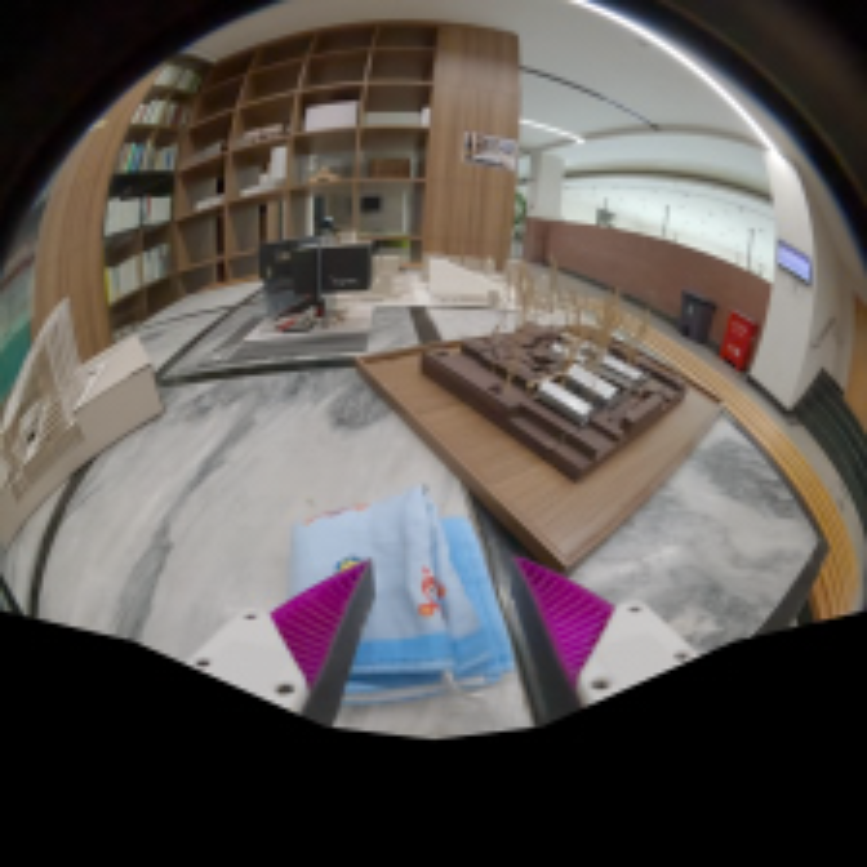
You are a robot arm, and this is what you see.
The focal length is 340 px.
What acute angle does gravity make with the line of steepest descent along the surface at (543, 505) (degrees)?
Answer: 89 deg
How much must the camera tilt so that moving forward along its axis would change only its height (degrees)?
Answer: 54 deg
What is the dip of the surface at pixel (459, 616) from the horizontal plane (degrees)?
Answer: 14 deg
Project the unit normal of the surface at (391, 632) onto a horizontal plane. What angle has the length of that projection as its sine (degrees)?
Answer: 10 deg
